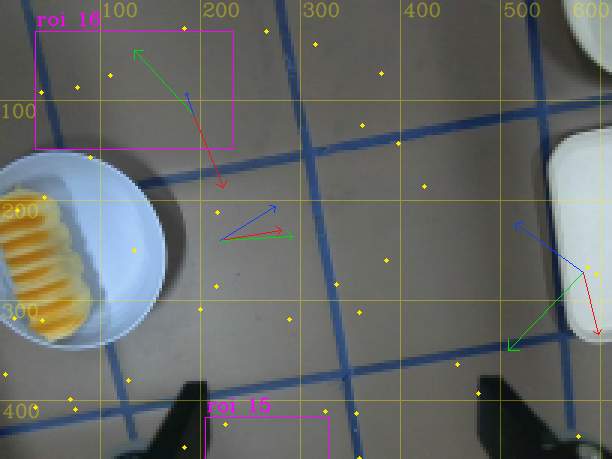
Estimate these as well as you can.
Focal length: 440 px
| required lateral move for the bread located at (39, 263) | left |
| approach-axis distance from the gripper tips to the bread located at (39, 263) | 26.3 cm |
